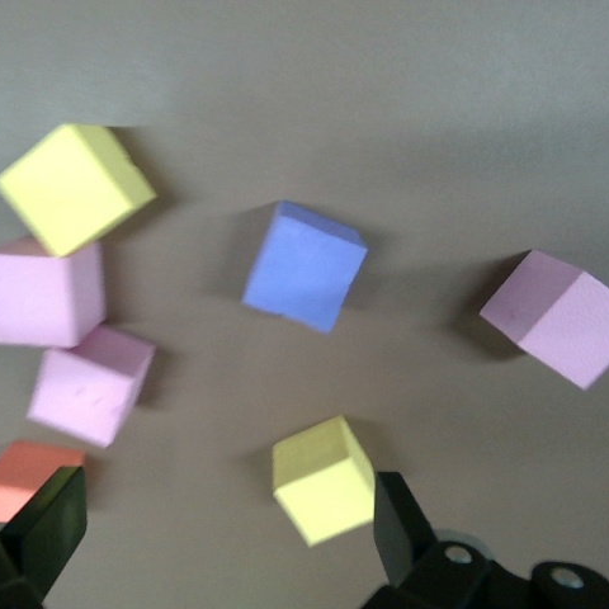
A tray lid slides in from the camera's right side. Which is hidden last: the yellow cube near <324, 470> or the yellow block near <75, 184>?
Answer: The yellow block.
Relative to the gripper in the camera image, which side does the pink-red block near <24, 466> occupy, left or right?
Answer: Left.
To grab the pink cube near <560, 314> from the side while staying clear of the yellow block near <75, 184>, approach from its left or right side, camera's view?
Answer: Right.
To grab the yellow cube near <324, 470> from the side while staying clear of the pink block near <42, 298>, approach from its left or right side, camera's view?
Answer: Right.
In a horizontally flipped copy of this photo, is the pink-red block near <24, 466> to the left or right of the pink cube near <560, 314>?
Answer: Right.
